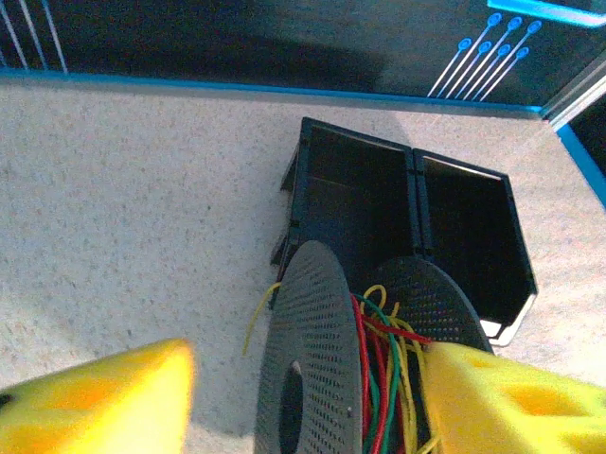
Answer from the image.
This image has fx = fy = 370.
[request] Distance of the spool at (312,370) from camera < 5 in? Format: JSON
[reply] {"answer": false}
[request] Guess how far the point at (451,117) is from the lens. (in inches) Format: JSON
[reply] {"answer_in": 22.2}
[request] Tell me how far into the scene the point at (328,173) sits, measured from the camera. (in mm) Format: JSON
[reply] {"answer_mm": 418}
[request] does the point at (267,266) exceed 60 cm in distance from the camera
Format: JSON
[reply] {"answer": false}
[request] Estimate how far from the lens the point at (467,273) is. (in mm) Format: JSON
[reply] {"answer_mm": 422}
